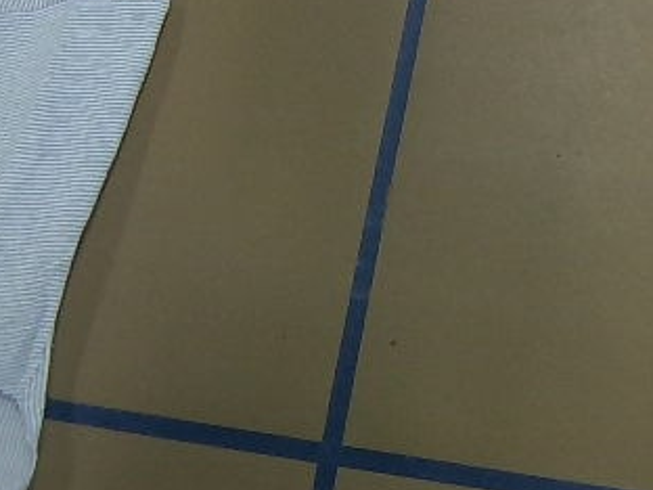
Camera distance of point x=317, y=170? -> 513 millimetres.
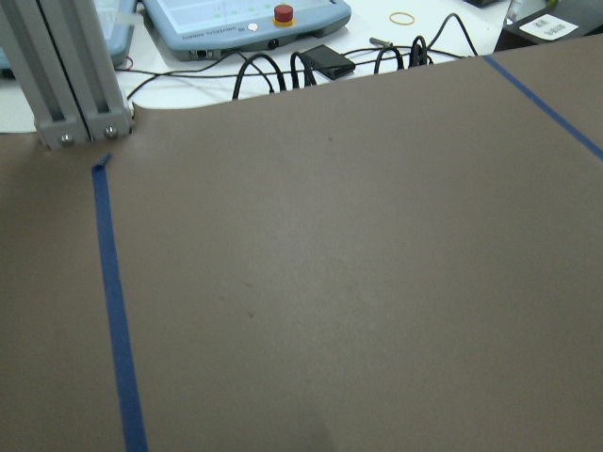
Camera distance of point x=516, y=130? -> 391 millimetres.
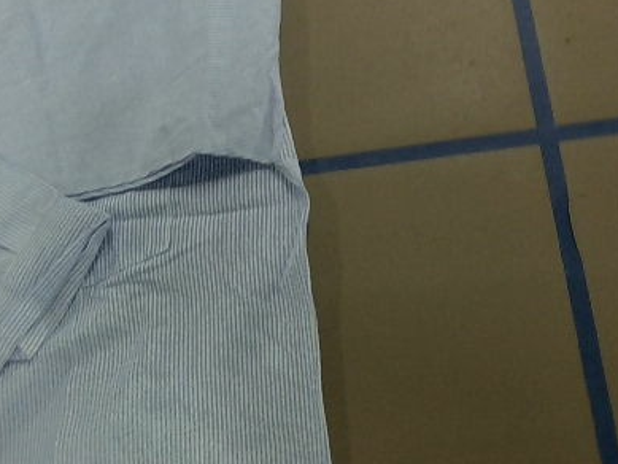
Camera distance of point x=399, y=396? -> 388 millimetres.
